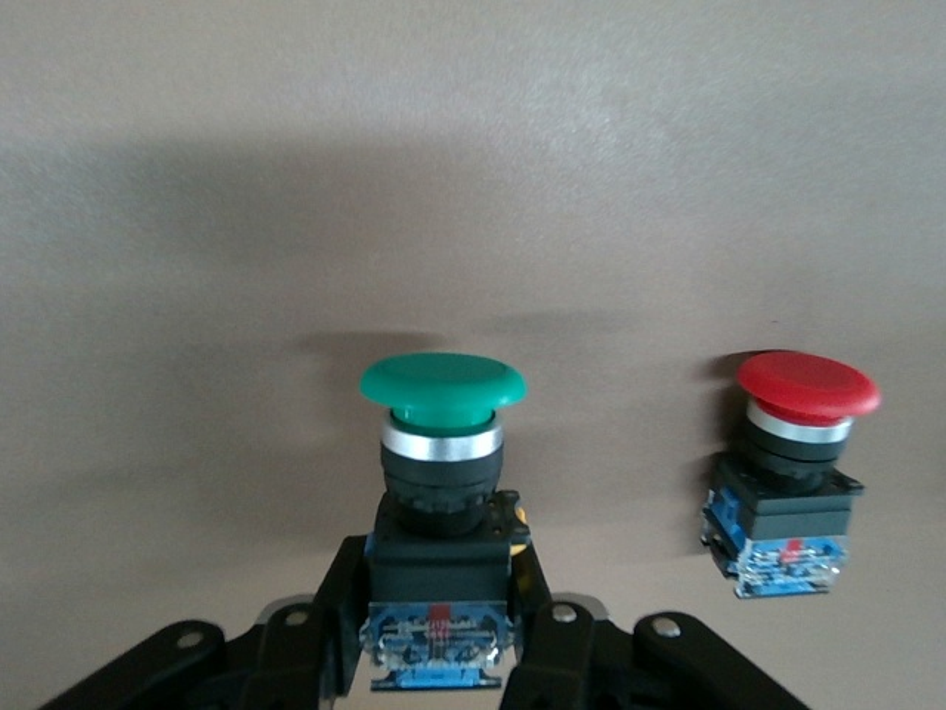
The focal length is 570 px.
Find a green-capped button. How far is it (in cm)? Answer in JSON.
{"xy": [432, 391], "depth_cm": 12.6}
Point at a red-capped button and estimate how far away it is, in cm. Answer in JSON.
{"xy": [809, 391], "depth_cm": 16.5}
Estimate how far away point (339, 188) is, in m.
0.160
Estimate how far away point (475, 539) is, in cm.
13.5
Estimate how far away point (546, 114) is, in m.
0.158
